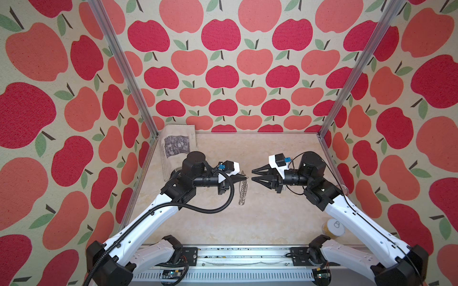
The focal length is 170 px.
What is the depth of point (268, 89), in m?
1.03
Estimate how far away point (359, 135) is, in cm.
91.7
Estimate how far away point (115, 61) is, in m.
0.87
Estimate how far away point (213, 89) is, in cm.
103.6
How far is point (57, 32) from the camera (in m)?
0.56
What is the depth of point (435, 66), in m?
0.58
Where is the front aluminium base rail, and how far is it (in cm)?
(202, 266), 73.4 cm
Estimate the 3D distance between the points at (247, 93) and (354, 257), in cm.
88.8
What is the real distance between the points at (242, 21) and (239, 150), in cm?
69.3
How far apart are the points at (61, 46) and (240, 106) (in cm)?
83.7
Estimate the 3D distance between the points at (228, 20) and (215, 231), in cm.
97.5
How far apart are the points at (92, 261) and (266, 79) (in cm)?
102.7
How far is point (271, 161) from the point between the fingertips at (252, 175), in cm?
11.4
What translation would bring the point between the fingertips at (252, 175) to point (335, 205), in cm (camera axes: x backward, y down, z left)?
13.4, 6.5, -22.0
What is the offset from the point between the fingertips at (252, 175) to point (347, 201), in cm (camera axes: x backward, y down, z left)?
12.8, 5.6, -25.8
